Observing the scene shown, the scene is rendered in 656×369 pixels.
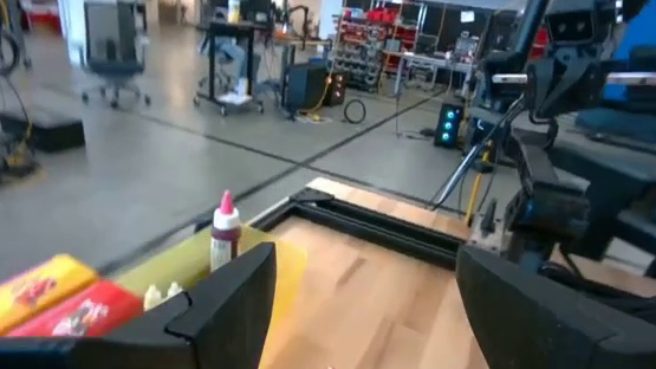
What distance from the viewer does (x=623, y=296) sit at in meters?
0.501

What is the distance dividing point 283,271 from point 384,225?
0.770 ft

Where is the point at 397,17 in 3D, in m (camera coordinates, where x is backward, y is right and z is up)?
(-5.159, 0.938, 2.243)

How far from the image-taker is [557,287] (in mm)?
76

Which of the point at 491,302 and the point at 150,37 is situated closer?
the point at 491,302

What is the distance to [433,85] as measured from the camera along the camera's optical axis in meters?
5.780

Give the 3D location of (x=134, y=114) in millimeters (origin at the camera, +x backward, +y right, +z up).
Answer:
(-3853, -1938, 701)

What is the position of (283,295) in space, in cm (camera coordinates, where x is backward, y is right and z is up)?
(-40.4, -4.7, -11.7)

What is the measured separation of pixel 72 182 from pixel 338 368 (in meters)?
2.636

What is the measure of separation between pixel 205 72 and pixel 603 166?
538.4cm

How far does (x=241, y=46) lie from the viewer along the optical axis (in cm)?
452.8

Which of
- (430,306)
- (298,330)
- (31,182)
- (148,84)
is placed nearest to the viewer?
(298,330)

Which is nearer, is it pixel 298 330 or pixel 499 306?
pixel 499 306

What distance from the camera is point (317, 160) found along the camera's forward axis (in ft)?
10.925

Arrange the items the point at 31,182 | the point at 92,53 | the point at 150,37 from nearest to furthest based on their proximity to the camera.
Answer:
the point at 31,182 < the point at 92,53 < the point at 150,37

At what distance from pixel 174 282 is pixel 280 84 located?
4.373m

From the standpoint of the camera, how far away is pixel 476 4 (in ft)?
17.244

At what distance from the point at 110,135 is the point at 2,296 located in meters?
3.452

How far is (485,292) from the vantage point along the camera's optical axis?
0.089 metres

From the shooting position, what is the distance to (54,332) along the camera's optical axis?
0.217 m

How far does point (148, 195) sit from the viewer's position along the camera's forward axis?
2.399m

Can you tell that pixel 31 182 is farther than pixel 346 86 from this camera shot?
No

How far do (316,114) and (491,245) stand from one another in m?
4.290
